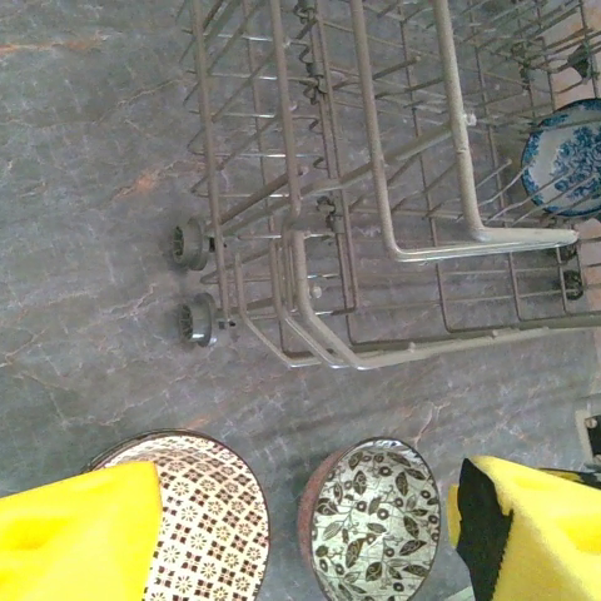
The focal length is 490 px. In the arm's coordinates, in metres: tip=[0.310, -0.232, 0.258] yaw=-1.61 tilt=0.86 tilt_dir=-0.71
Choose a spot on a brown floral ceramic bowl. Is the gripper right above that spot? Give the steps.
Brown floral ceramic bowl: pixel (371, 512)
Spot straight below the gripper: (73, 426)
Gap right in the image ≈ 0.217 m
Gap up in the image ≈ -0.076 m
Image right, in the arm's axes = (cos(yaw), sin(yaw)) = (cos(-1.61), sin(-1.61)) = (-0.039, -0.999)
Image up, in the arm's axes = (-sin(yaw), cos(yaw)) = (0.999, -0.039)
Move = gap right × image right + gap up × image up = 0.217 × (-0.039, -0.999) + (-0.076) × (0.999, -0.039) = (-0.084, -0.214) m
Target = tip + move = (0.310, -0.232) + (-0.084, -0.214) = (0.226, -0.446) m
Distance to move = √((-0.084)² + (-0.214)²) = 0.230 m
Lined up (within 0.02 m)? 0.230 ≥ 0.02, so no
